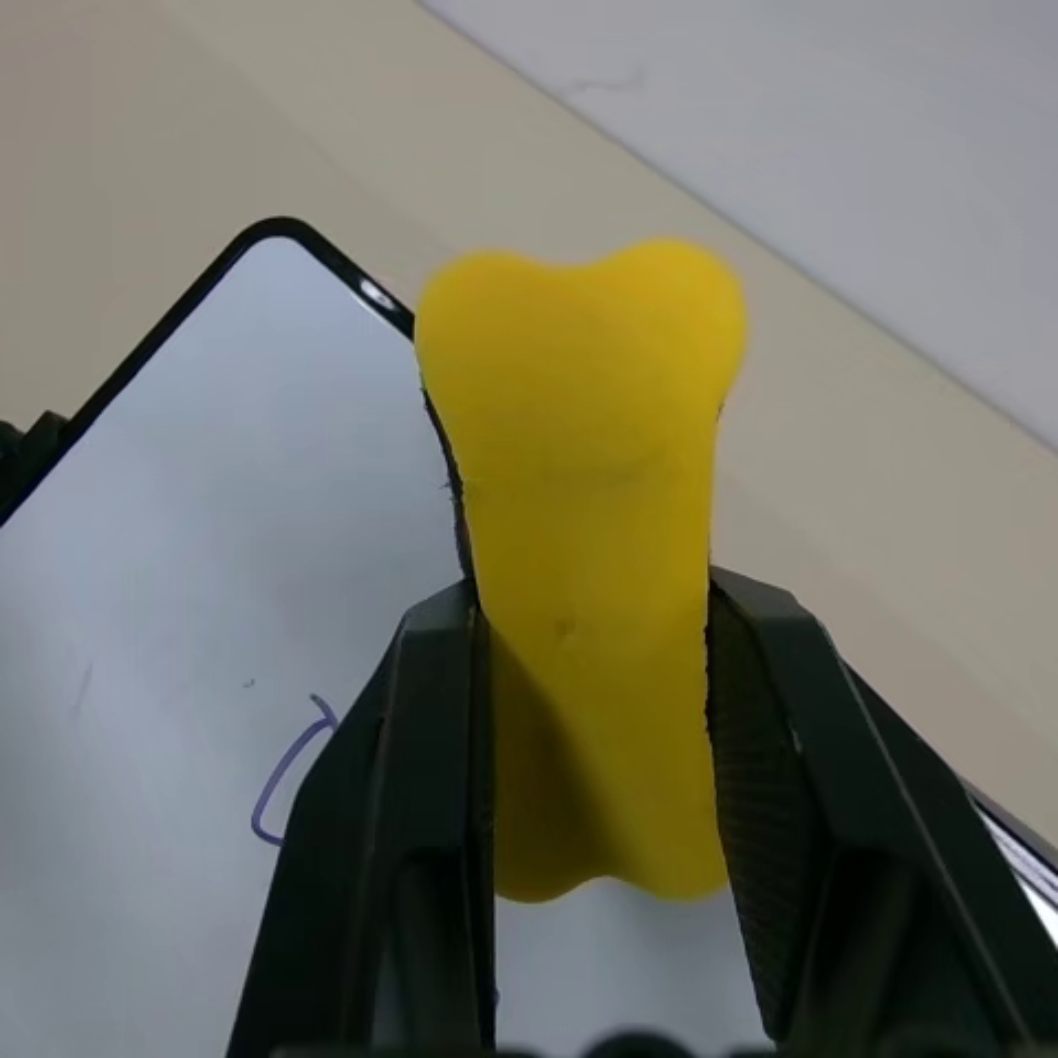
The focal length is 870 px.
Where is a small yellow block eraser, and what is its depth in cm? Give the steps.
Pixel: (580, 598)
Edges: (579, 263), (596, 875)
Size in the image = sqrt((596 - 579)^2 + (875 - 263)^2) = 612 px
Actual size ≈ 6.4 cm
Depth = focal length * actual size / size in the image = 870 * 6.4 / 612 = 9.1 cm
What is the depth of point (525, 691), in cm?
8.8
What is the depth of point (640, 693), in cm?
8.7
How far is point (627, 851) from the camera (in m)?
0.09
